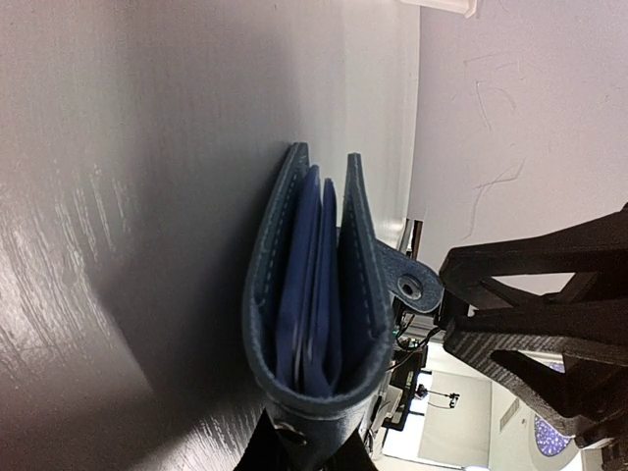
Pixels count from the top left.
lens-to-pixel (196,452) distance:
2.8 inches
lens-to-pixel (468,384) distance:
168.4 inches
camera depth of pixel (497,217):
24.5 inches
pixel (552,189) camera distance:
21.4 inches
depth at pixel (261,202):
3.4 inches
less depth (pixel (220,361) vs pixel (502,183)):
Pixel (220,361)
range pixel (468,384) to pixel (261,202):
212.7 inches
